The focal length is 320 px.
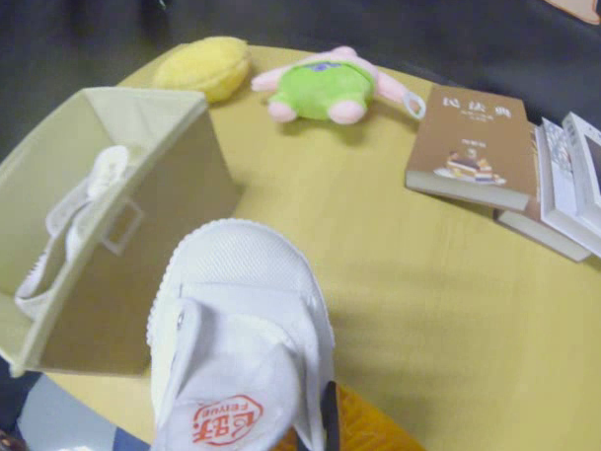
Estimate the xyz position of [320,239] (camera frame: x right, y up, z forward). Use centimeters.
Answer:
(2.2, -1.8, 37.0)

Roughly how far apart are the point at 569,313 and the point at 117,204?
0.517 metres

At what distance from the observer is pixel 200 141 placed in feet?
0.908

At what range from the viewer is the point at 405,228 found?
0.378 m

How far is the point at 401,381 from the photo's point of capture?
0.277m

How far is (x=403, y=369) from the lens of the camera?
0.285 metres

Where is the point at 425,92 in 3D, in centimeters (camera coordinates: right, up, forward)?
(23.5, 30.9, 55.4)

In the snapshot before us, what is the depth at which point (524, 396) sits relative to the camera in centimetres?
25.4

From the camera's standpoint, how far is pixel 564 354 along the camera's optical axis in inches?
10.86

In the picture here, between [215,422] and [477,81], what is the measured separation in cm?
85.7

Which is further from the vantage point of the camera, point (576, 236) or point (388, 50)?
point (388, 50)

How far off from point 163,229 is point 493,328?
366 millimetres

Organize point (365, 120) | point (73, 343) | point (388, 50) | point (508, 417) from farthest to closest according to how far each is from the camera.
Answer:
point (388, 50) > point (365, 120) > point (508, 417) > point (73, 343)

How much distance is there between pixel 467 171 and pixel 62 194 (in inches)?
19.63

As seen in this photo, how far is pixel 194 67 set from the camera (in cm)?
45.1

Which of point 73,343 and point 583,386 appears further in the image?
point 583,386

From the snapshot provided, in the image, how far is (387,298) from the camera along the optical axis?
0.330 metres

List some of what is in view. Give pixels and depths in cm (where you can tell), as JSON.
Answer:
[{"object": "round table", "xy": [473, 317], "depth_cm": 31.3}, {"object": "beige fabric storage box", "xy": [78, 228]}]
